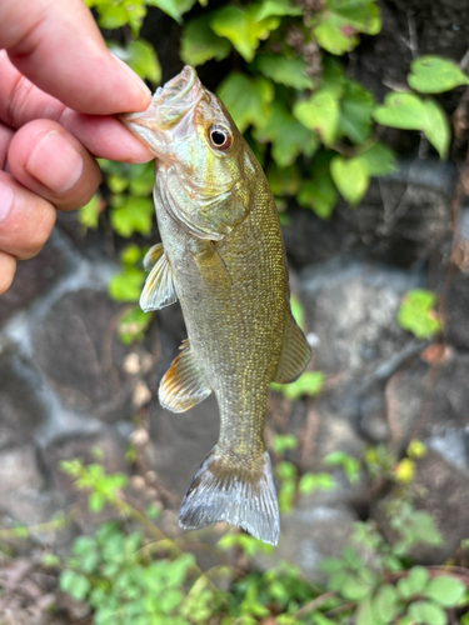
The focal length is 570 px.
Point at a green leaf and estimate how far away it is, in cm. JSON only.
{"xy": [415, 118], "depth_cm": 36.1}
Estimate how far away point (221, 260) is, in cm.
29.0
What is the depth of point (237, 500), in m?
0.334
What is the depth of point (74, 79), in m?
0.247
